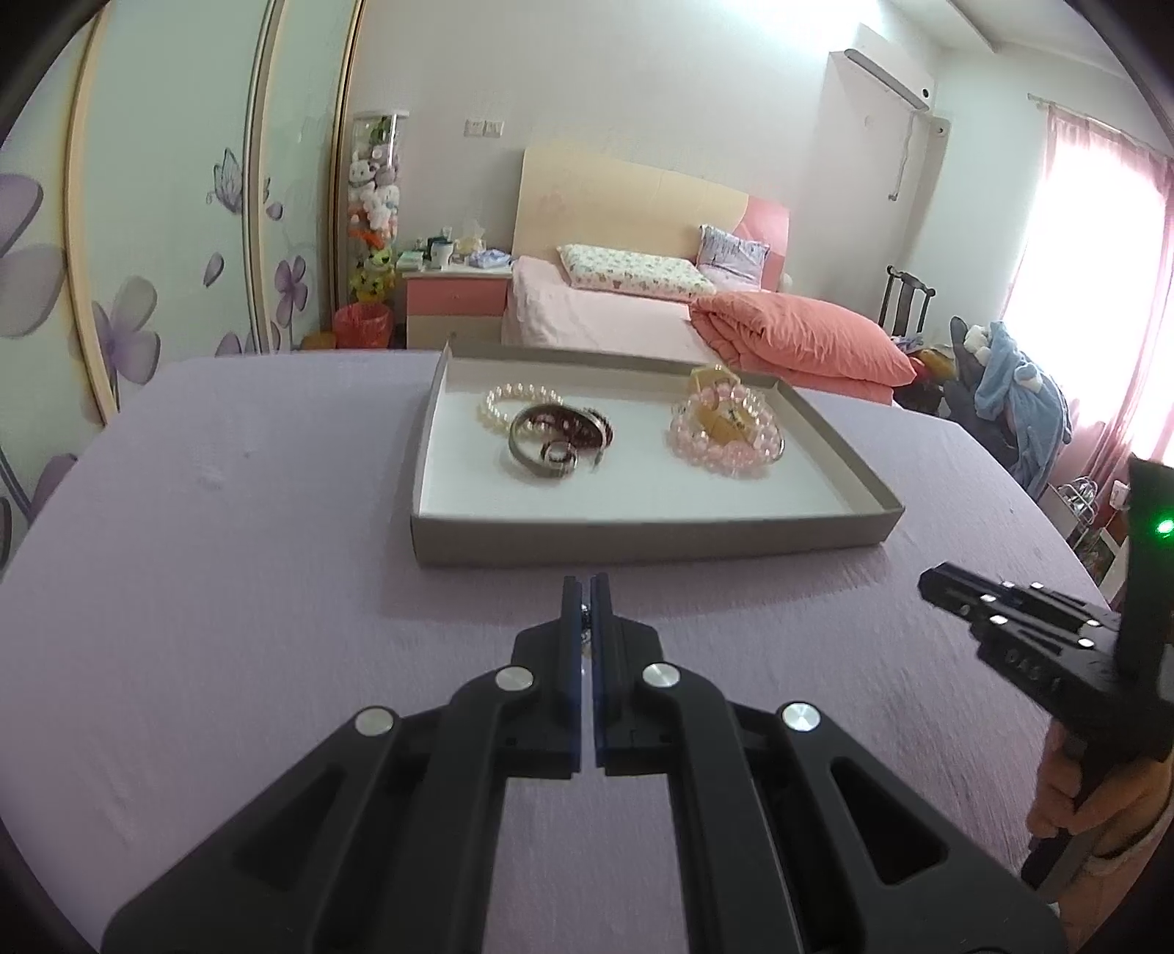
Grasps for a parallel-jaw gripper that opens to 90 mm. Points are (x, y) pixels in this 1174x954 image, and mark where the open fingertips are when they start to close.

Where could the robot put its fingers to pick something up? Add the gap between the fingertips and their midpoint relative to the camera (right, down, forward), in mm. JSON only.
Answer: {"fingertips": [[498, 438], [621, 444]], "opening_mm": 88, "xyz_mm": [-17, -27, 315]}

